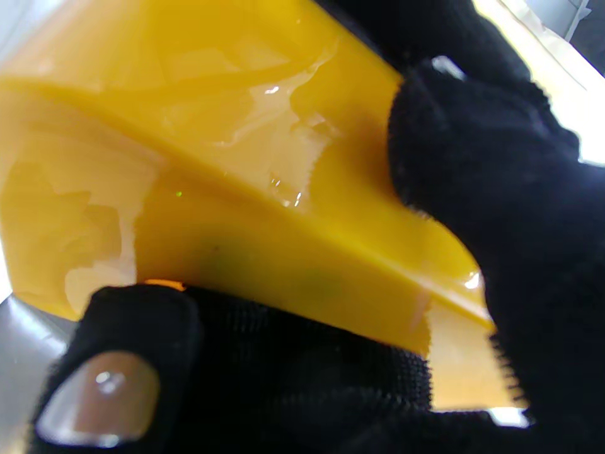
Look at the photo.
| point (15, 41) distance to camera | 18.8 centimeters |
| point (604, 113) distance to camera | 94.2 centimeters |
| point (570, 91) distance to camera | 91.9 centimeters |
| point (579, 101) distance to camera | 92.1 centimeters |
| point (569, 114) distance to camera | 89.8 centimeters |
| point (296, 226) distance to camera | 7.3 centimeters |
